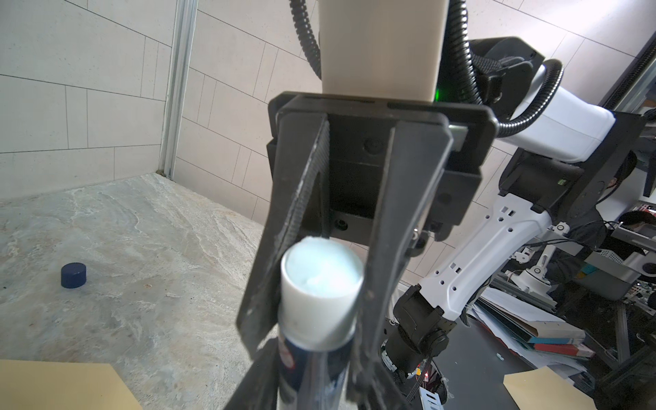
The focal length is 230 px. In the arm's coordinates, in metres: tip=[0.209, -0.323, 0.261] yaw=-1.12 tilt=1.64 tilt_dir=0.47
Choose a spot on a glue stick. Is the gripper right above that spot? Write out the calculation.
Glue stick: pixel (319, 287)
Spot straight below the gripper: (314, 350)
Offset right in the image ≈ -0.013 m (measured in the arm's xy plane; from this camera angle, the point appears right of the landing spot)
Offset up in the image ≈ -0.018 m (measured in the arm's xy plane; from this camera angle, the point appears above the landing spot)
Image right, in the arm's axes = (cos(yaw), sin(yaw)) = (cos(-1.12), sin(-1.12)) = (0.436, -0.900)
Image up, in the arm's axes = (-sin(yaw), cos(yaw)) = (0.900, 0.436)
Move = offset right × image right + offset up × image up = -0.013 × (0.436, -0.900) + (-0.018) × (0.900, 0.436) = (-0.022, 0.004) m
Goal = tip + move = (0.209, -0.323) + (-0.022, 0.004) = (0.187, -0.319) m
Distance to move = √((-0.022)² + 0.004²) = 0.022 m
Lined up (within 0.02 m)? 0.022 ≥ 0.02, so no
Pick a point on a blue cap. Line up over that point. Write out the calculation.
Blue cap: pixel (73, 275)
Spot straight below the gripper: (314, 350)
Offset right in the image ≈ -0.286 m
Offset up in the image ≈ 0.213 m
Image right, in the arm's axes = (cos(yaw), sin(yaw)) = (cos(-1.12), sin(-1.12)) = (0.436, -0.900)
Image up, in the arm's axes = (-sin(yaw), cos(yaw)) = (0.900, 0.436)
Move = offset right × image right + offset up × image up = -0.286 × (0.436, -0.900) + 0.213 × (0.900, 0.436) = (0.067, 0.350) m
Goal = tip + move = (0.209, -0.323) + (0.067, 0.350) = (0.276, 0.027) m
Distance to move = √(0.067² + 0.350²) = 0.356 m
Lined up before the move (within 0.02 m)? 0.356 ≥ 0.02, so no
